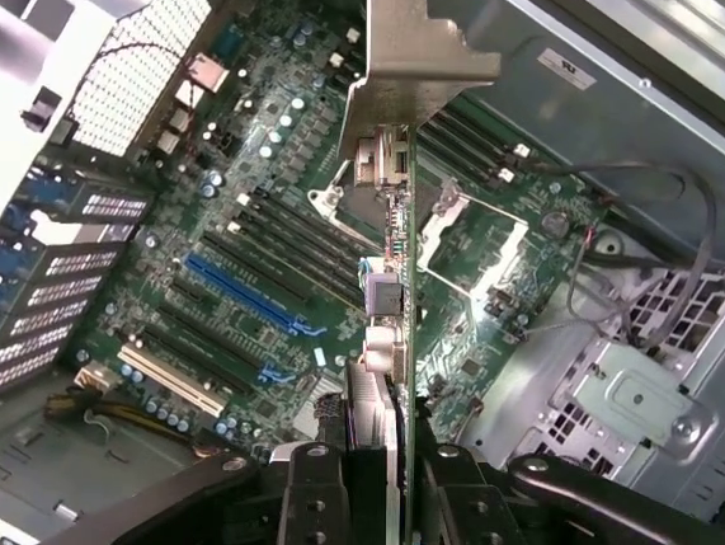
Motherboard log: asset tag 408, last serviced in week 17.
Tell me the distance between the camera and the motherboard at pixel (257,211). Maybe 35.7 cm.
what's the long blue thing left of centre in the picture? It's a blue expansion slot on the motherboard.
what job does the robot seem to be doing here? It looks like it's installing an expansion card in a desktop computer, or taking one out.
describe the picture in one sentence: A black gripper holds a circuit card edge-on above an open computer case with a green motherboard, slots, cables and metal panels inside.
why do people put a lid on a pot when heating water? The lid traps heat and steam, so the water boils sooner.
Depth order question: does pixel (254,14) come after pixel (650,525) going away from the camera? Write 1 for yes and 0 for no. 1
Say whether the spot at pixel (392,325) is located less than 9 cm from the camera that shot this. Write 1 for yes and 0 for no. 0
Distance to pixel (337,327) exceeds distance to pixel (155,508) by how much? Pixel (337,327) sits 29.0 cm further back.
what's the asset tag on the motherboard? 408
